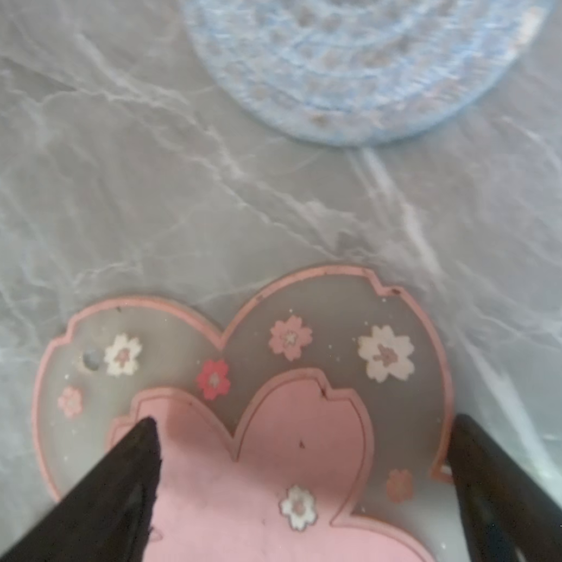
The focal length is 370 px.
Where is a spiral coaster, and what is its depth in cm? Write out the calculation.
Position in the image: (358, 17)
Edge pixels: (188, 27), (539, 27)
Size in the image = 539 - 188 = 351 px
True size ≈ 9.5 cm
Distance = focal length × true size / size in the image = 370 × 9.5 / 351 = 10.0 cm
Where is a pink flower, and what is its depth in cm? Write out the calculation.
Position in the image: (290, 336)
Edge pixels: (276, 353), (301, 321)
Size in the image = √((301 - 276)² + (353 - 321)²) = 41 px
True size ≈ 1.1 cm
Distance = focal length × true size / size in the image = 370 × 1.1 / 41 = 9.9 cm
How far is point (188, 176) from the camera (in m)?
0.108
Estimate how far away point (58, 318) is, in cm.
11.1
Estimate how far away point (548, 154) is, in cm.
9.7
